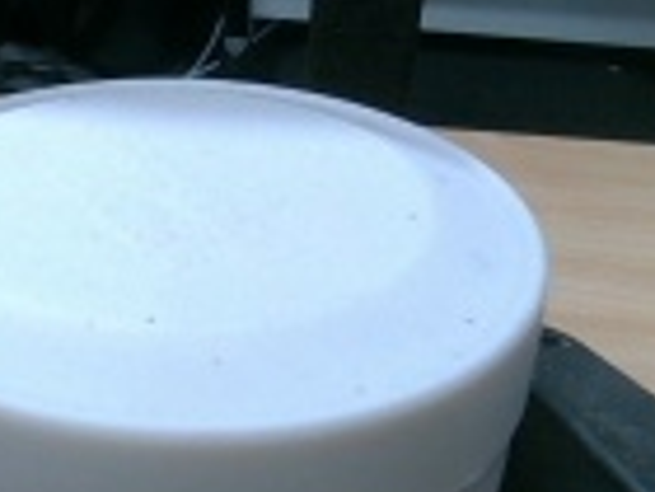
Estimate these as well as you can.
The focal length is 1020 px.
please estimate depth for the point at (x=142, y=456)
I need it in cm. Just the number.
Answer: 6.0
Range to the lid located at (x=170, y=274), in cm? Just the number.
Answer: 7.3
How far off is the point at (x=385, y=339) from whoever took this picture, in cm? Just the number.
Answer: 7.1
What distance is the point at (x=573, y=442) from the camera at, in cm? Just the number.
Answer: 8.3
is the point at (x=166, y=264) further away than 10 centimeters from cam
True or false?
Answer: false
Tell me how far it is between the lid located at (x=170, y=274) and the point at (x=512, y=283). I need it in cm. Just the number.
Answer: 2.5
